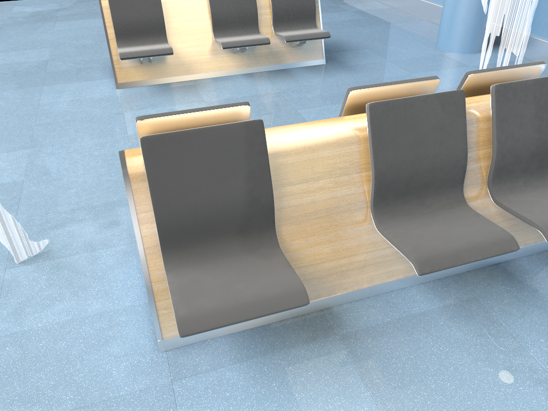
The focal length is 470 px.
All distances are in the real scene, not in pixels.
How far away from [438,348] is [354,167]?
874mm

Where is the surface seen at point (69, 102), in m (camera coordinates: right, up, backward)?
(-1.93, 0.97, -4.48)

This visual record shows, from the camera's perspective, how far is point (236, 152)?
1908 millimetres

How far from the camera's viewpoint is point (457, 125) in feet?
7.16

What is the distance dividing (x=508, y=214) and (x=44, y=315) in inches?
93.2

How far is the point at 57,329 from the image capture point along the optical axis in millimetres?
2176

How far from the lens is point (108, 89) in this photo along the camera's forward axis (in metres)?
4.77

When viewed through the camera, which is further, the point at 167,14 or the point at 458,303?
the point at 167,14

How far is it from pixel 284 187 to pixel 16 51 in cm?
536

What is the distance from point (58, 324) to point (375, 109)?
1741mm

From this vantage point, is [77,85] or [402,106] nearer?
[402,106]

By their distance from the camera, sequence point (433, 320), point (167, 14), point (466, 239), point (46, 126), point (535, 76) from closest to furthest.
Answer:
1. point (466, 239)
2. point (433, 320)
3. point (535, 76)
4. point (46, 126)
5. point (167, 14)

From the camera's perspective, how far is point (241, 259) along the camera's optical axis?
1.98 m

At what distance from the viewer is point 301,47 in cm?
522

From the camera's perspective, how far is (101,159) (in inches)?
139

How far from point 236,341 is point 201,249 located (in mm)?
460

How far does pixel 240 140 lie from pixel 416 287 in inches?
46.5

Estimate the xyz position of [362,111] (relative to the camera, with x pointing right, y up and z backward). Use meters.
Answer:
(0.43, 0.46, -2.33)

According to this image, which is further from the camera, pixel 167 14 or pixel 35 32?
pixel 35 32

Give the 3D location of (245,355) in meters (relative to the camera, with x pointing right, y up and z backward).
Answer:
(-0.12, -0.65, -2.04)

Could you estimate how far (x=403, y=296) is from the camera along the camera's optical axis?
233 cm

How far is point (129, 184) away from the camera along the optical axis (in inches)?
73.8

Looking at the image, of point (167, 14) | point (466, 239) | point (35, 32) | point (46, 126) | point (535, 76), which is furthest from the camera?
point (35, 32)
